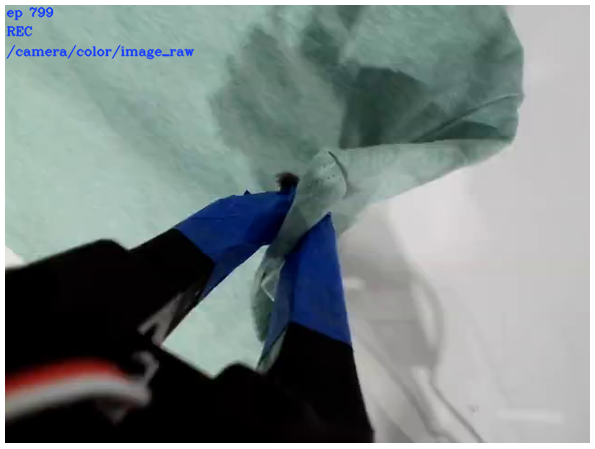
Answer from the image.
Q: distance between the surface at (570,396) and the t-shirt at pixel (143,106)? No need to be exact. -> Roughly 304 mm
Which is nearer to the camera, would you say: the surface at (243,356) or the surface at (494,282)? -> The surface at (494,282)
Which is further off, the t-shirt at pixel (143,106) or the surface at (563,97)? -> The t-shirt at pixel (143,106)
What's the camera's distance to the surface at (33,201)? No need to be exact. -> Roughly 335 mm
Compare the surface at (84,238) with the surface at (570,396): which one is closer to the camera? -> The surface at (570,396)
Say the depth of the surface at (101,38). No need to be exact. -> Roughly 267 mm
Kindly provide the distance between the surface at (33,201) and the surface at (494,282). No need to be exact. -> Roughly 318 mm
